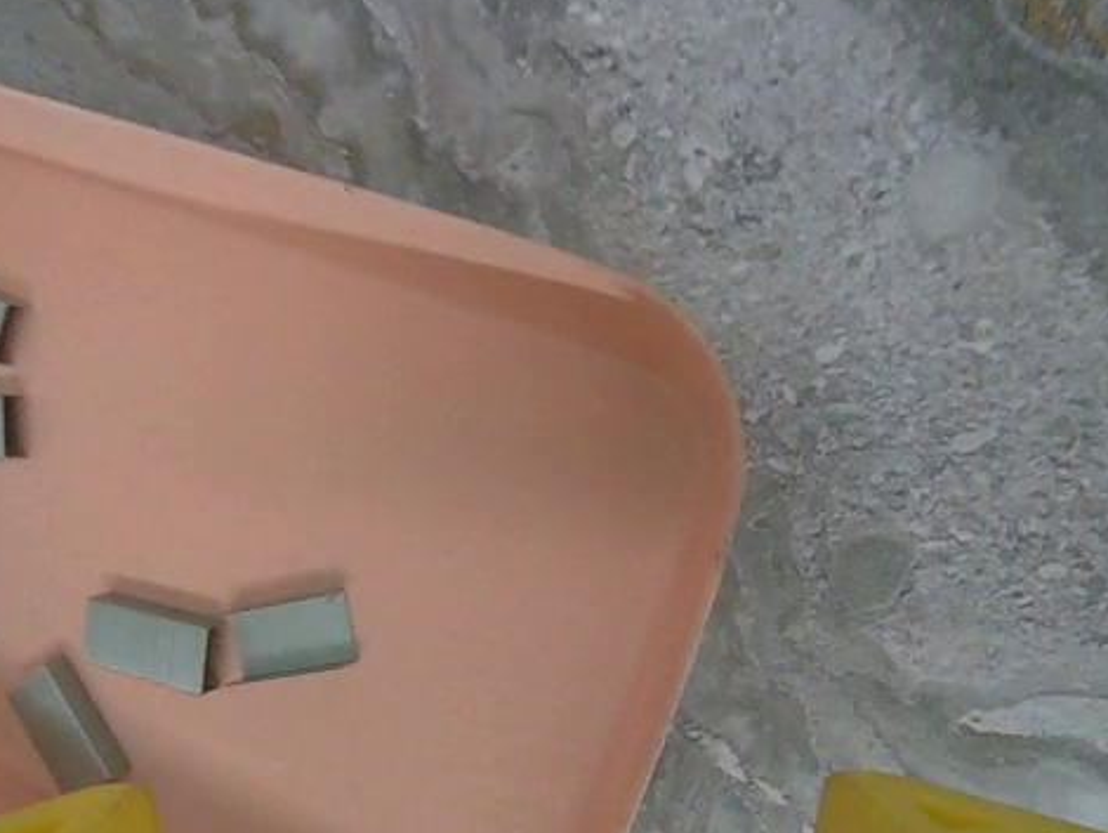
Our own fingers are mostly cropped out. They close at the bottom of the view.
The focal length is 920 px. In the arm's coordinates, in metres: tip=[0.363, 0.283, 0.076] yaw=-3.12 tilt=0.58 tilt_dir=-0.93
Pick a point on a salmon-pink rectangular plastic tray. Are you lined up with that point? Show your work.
Salmon-pink rectangular plastic tray: at (295, 381)
Where the gripper would land: (609, 707)
Error right in the image: about -0.054 m
Error up in the image: about 0.053 m
Image right, in the arm's axes = (cos(yaw), sin(yaw)) = (cos(-3.12), sin(-3.12)) = (-1.000, -0.022)
Image up, in the arm's axes = (-sin(yaw), cos(yaw)) = (0.022, -1.000)
Move = error right * image right + error up * image up = -0.054 * (-1.000, -0.022) + 0.053 * (0.022, -1.000) = (0.055, -0.052) m
New position = tip + move = (0.363, 0.283) + (0.055, -0.052) = (0.418, 0.231) m
Length of the move = sqrt(0.055^2 + (-0.052)^2) = 0.076 m
Lined up (within 0.02 m)? 0.076 >= 0.02, so no
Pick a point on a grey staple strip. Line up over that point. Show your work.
Grey staple strip: at (64, 723)
Where the gripper would land: (609, 707)
Error right in the image: about -0.104 m
Error up in the image: about -0.009 m
Image right, in the arm's axes = (cos(yaw), sin(yaw)) = (cos(-3.12), sin(-3.12)) = (-1.000, -0.022)
Image up, in the arm's axes = (-sin(yaw), cos(yaw)) = (0.022, -1.000)
Move = error right * image right + error up * image up = -0.104 * (-1.000, -0.022) + (-0.009) * (0.022, -1.000) = (0.104, 0.011) m
New position = tip + move = (0.363, 0.283) + (0.104, 0.011) = (0.467, 0.294) m
Length of the move = sqrt(0.104^2 + 0.011^2) = 0.105 m
Lined up already (within 0.02 m)? 0.105 >= 0.02, so no
